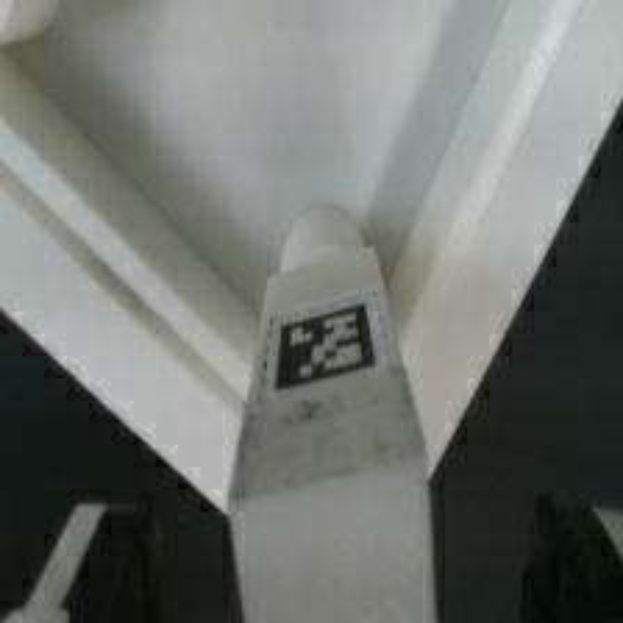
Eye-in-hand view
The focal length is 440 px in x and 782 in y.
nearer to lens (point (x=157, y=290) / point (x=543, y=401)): Point (x=157, y=290)
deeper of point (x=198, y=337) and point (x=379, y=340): Point (x=198, y=337)
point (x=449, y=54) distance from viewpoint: 144 mm
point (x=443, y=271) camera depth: 132 mm
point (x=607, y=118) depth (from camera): 124 mm
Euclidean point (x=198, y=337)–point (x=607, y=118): 124 mm
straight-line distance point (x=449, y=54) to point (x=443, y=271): 42 mm
